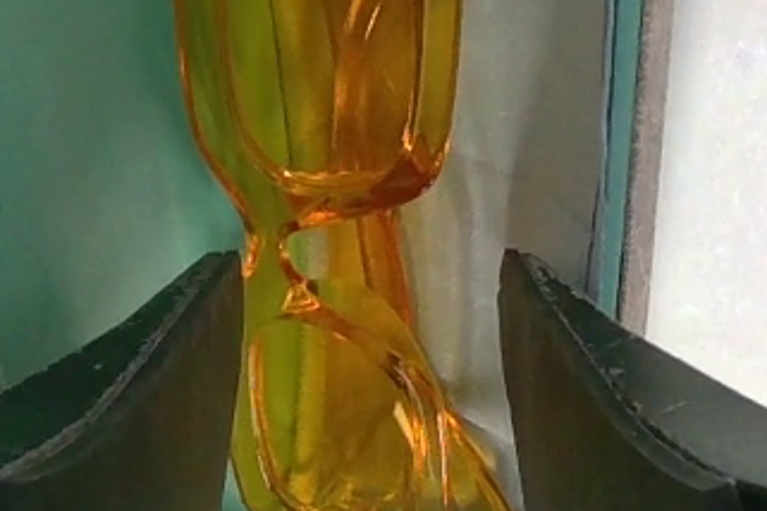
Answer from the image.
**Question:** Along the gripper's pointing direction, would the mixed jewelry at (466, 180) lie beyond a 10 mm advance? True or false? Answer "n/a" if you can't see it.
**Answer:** n/a

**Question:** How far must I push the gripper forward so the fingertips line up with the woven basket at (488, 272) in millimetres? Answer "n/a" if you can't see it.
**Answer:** n/a

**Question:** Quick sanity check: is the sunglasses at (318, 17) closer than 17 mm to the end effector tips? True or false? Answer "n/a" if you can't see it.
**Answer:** False

